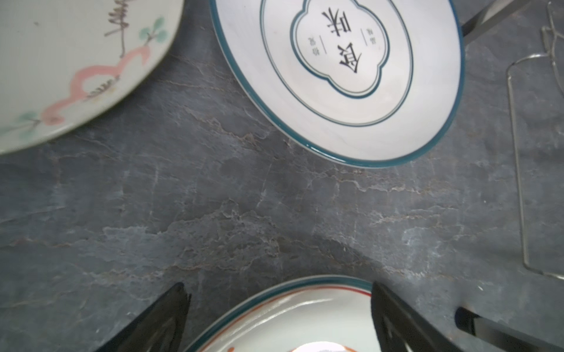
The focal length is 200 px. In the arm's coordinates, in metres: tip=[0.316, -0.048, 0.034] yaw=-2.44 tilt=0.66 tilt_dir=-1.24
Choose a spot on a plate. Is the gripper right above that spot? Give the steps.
Plate: pixel (349, 71)
Where the gripper would land: (265, 272)
Offset right in the image ≈ 0.065 m
Offset up in the image ≈ 0.135 m
Image right, in the arm's axes = (cos(yaw), sin(yaw)) = (cos(-2.44), sin(-2.44)) = (-0.764, -0.645)
Image up, in the arm's axes = (-sin(yaw), cos(yaw)) = (0.645, -0.764)
Move = offset right * image right + offset up * image up = 0.065 * (-0.764, -0.645) + 0.135 * (0.645, -0.764) = (0.037, -0.145) m
Goal = tip + move = (0.316, -0.048) + (0.037, -0.145) = (0.353, -0.193) m
Length of the move = sqrt(0.037^2 + (-0.145)^2) = 0.150 m
Lined up (within 0.02 m)? 0.150 >= 0.02, so no
